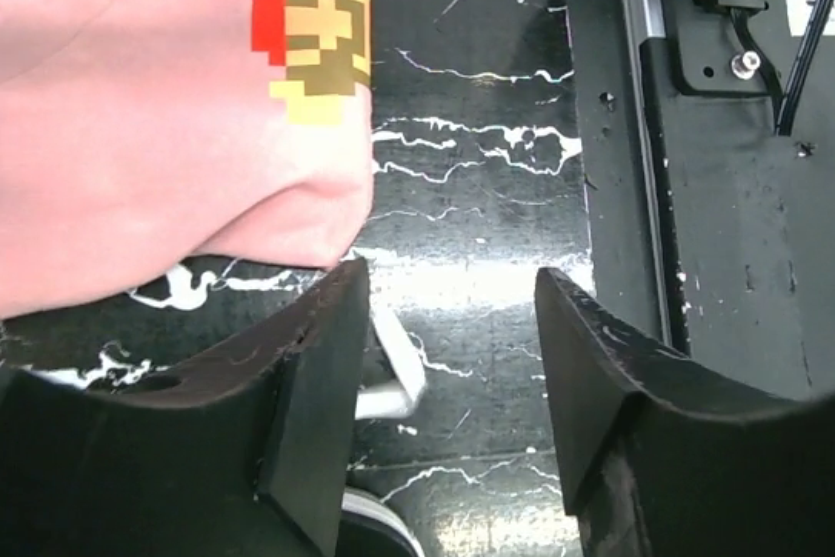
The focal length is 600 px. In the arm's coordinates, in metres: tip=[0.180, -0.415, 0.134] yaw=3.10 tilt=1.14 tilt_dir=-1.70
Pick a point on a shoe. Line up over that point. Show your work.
Shoe: at (374, 536)
Going straight down, the gripper lands at: (407, 316)
Gap right in the picture ≈ -0.012 m
Gap up in the picture ≈ -0.079 m
Picture right, in the arm's axes = (cos(yaw), sin(yaw)) = (cos(3.10), sin(3.10)) = (-0.999, 0.042)
Picture up, in the arm's axes = (-sin(yaw), cos(yaw)) = (-0.042, -0.999)
Move = gap right * picture right + gap up * picture up = -0.012 * (-0.999, 0.042) + (-0.079) * (-0.042, -0.999) = (0.015, 0.078) m
Goal = tip + move = (0.180, -0.415) + (0.015, 0.078) = (0.195, -0.337) m
Distance to move = sqrt(0.015^2 + 0.078^2) = 0.079 m
Lined up before moving (within 0.02 m)? 0.079 >= 0.02, so no
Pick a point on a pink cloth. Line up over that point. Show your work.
Pink cloth: at (134, 148)
Going straight down, the gripper lands at: (407, 316)
Gap right in the picture ≈ -0.108 m
Gap up in the picture ≈ 0.057 m
Picture right, in the arm's axes = (cos(yaw), sin(yaw)) = (cos(3.10), sin(3.10)) = (-0.999, 0.042)
Picture up, in the arm's axes = (-sin(yaw), cos(yaw)) = (-0.042, -0.999)
Move = gap right * picture right + gap up * picture up = -0.108 * (-0.999, 0.042) + 0.057 * (-0.042, -0.999) = (0.105, -0.061) m
Goal = tip + move = (0.180, -0.415) + (0.105, -0.061) = (0.285, -0.476) m
Distance to move = sqrt(0.105^2 + (-0.061)^2) = 0.121 m
Lined up before moving (within 0.02 m)? 0.121 >= 0.02, so no
